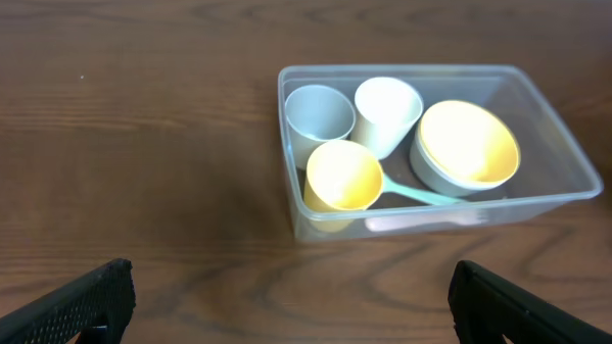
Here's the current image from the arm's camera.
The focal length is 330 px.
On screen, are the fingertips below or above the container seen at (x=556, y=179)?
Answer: The fingertips appear below the container seen at (x=556, y=179) in the 2D image.
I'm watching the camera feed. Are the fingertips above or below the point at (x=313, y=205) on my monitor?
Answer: In the photo, the fingertips are below the point at (x=313, y=205).
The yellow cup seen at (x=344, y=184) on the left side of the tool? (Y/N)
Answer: N
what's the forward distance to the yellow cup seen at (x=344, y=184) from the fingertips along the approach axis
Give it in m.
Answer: Around 0.229 meters to go.
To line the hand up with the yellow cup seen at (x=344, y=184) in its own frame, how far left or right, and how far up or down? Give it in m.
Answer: Go 0.059 meters right and 0.102 meters down.
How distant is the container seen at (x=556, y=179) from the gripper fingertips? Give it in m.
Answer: 0.402 meters, roughly.
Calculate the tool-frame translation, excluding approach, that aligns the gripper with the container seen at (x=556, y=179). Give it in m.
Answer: Move the gripper 0.298 meters right and 0.107 meters down.
